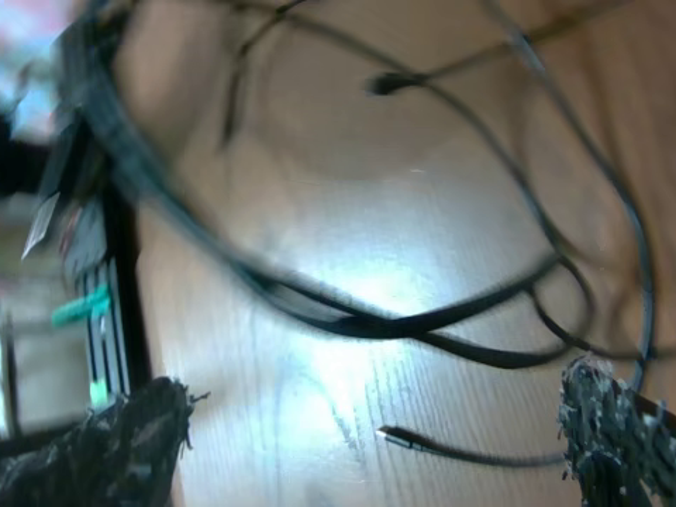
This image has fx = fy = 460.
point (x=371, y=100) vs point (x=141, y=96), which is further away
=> Point (x=141, y=96).
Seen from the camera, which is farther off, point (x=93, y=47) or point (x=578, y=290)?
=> Point (x=93, y=47).
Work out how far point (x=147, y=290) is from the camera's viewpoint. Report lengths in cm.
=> 45.1 cm.
